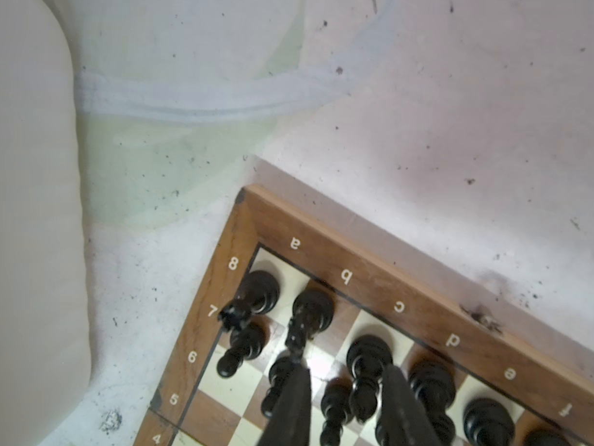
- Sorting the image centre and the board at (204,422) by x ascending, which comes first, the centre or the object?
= the object
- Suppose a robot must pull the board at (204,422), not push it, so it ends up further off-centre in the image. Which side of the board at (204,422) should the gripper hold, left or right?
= left
